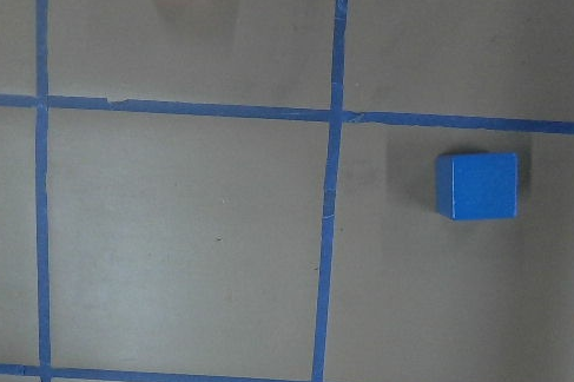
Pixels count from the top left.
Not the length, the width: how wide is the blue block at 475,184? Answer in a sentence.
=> It measures about 6.1 centimeters.
